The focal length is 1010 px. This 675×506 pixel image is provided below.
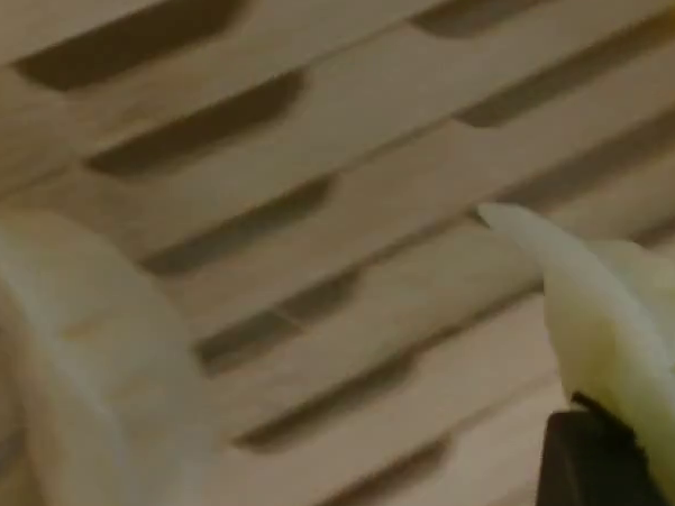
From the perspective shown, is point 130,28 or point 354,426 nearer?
point 130,28

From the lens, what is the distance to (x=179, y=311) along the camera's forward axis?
138mm

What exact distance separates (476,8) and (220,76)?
40mm

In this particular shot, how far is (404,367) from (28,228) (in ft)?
0.194

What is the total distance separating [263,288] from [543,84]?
0.052 meters

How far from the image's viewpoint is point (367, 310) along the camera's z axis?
5.89 inches

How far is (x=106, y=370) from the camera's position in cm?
13.0

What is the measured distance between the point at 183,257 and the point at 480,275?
4.6 cm

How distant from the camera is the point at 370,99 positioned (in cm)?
14.4

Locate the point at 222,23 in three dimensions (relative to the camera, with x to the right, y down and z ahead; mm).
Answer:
(-15, -31, 136)

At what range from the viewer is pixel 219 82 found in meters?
0.137

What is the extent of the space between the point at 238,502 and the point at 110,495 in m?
0.021

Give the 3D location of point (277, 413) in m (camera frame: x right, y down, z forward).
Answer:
(-0.009, 0.023, 0.147)

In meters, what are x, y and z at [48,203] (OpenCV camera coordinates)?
(-0.038, -0.006, 0.131)

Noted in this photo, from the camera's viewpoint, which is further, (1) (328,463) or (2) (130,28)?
(1) (328,463)

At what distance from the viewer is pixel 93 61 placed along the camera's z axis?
131 mm

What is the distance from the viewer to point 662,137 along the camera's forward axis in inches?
6.43

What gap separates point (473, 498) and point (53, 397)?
69 mm

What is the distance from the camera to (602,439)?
109mm

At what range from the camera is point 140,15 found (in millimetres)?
131
